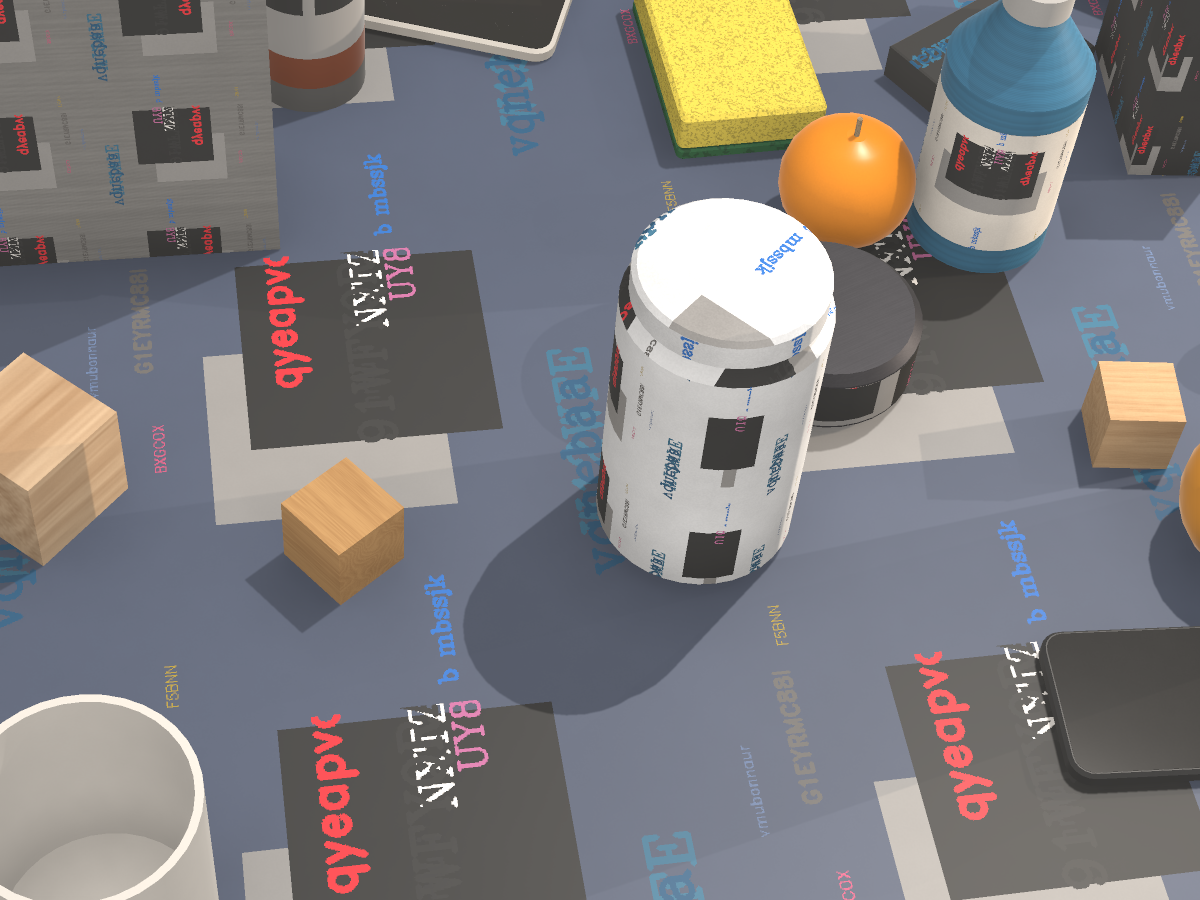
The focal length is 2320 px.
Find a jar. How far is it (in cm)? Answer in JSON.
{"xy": [713, 388], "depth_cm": 84.8}
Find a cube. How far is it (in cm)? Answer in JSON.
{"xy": [53, 459], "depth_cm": 90.7}
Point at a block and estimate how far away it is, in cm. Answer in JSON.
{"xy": [1133, 415], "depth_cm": 98.2}
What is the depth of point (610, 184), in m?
1.091
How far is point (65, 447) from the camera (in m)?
0.911
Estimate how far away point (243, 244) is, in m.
1.045
